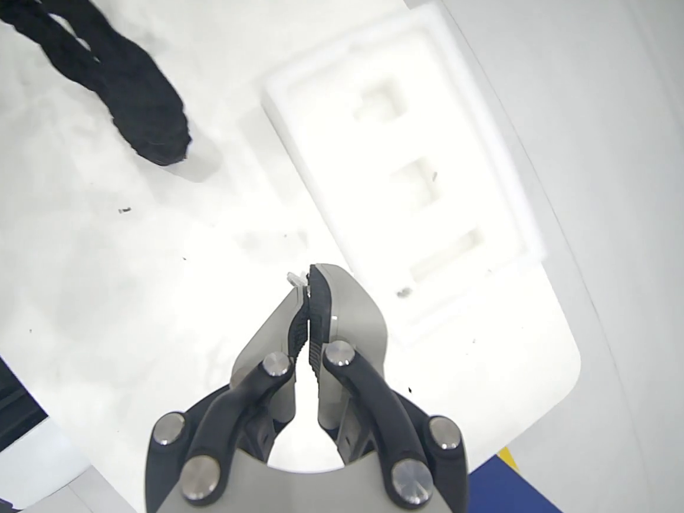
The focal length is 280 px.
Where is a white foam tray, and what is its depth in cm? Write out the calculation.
Position in the image: (384, 124)
Edge pixels: (340, 38), (479, 295)
Size in pixels = √((479 - 340)² + (295 - 38)²) = 292 px
Actual size ≈ 30.6 cm
Depth = focal length · actual size / size in pixels = 280 · 30.6 / 292 = 29.3 cm
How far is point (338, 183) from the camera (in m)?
0.28
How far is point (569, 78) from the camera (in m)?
0.98
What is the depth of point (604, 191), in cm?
103.9
